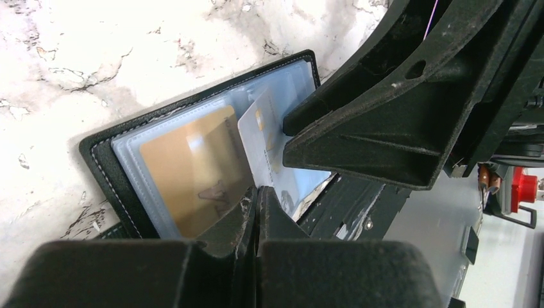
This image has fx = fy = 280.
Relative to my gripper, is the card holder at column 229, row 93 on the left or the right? left
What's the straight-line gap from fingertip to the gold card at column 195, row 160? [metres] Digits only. 0.039
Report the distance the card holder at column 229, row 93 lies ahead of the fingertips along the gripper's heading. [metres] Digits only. 0.047
